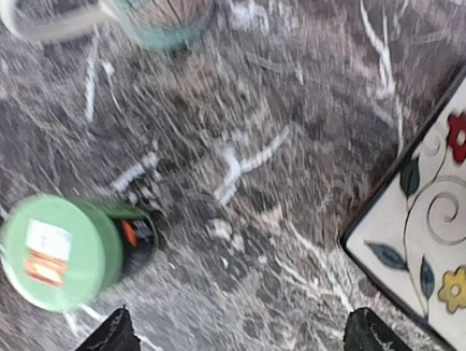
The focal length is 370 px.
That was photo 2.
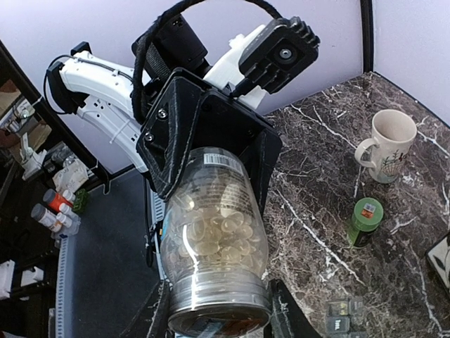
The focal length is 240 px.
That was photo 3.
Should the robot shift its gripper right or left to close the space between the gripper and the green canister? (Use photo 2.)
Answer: Left
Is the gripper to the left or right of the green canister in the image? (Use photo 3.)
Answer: Left
